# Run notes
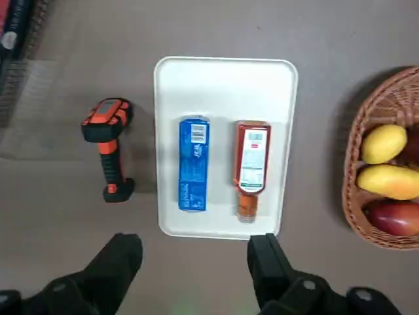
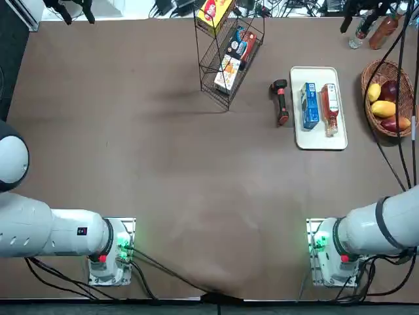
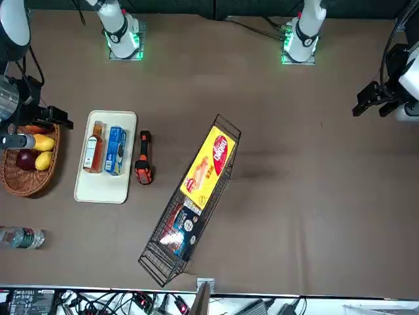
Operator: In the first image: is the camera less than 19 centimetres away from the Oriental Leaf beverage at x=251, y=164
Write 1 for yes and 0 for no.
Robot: 0
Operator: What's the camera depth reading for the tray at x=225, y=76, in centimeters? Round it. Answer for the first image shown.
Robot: 47 centimetres.
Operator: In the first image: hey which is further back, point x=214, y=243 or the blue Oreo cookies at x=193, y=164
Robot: Point x=214, y=243.
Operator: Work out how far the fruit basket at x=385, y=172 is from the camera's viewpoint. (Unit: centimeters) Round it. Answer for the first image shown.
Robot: 46 centimetres.
